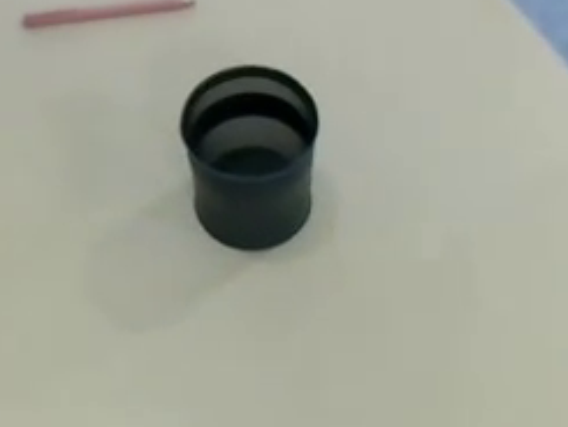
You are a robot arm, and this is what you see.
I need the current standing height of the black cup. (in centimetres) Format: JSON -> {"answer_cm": 9.5}
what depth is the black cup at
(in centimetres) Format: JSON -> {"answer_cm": 57.2}
